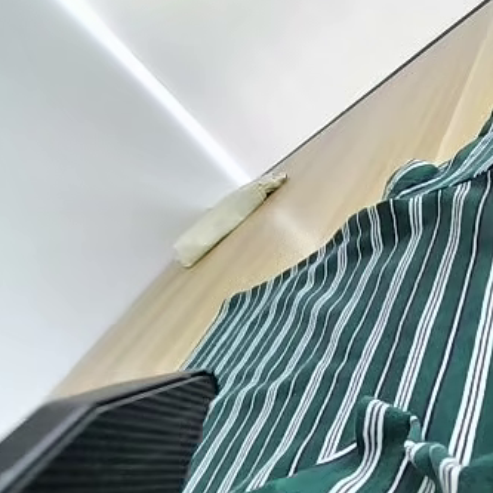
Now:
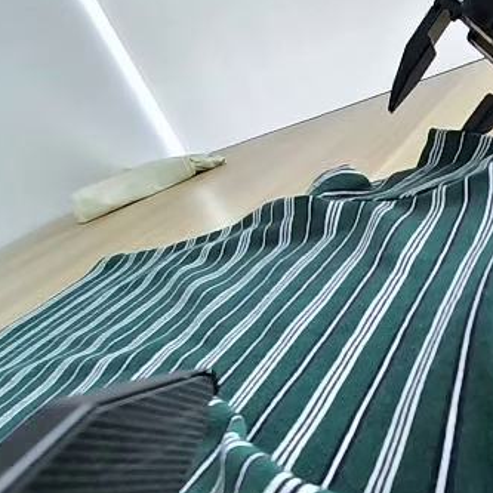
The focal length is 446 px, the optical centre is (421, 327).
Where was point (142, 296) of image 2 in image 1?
[275, 326]
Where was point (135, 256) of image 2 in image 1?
[251, 292]
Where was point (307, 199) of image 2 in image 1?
[388, 203]
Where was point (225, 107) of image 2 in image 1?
[271, 122]
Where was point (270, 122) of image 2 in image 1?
[313, 123]
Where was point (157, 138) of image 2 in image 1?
[221, 170]
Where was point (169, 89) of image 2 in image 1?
[219, 121]
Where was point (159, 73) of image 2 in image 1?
[207, 109]
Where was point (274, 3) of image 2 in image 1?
[290, 6]
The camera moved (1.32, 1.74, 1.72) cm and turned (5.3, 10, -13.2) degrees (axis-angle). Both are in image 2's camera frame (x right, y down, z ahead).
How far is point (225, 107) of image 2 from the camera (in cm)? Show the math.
In image 1: (271, 122)
Lens distortion: small
Without the rotation = (271, 122) rotated by (-5.3, -10, 13.2) degrees = (237, 120)
Shift in y = 120 - 107 = 13 px
Pixels from centre = 120 - 327 = -207 px
Depth = (focal length * move down - pixels from centre * move ahead) / shift = (446 * 1.74 - (-207) * 1.72) / 13 = (776.04 - (-356.04)) / 13 = 1132.08 / 13 = 87.1 cm
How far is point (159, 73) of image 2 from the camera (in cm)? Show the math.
In image 1: (207, 109)
Lens distortion: small
Without the rotation = (207, 109) rotated by (-5.3, -10, 13.2) degrees = (172, 87)
Shift in y = 87 - 73 = 14 px
Pixels from centre = 87 - 327 = -240 px
Depth = (focal length * move down - pixels from centre * move ahead) / shift = (446 * 1.74 - (-240) * 1.72) / 14 = (776.04 - (-412.8)) / 14 = 1188.84 / 14 = 84.9 cm
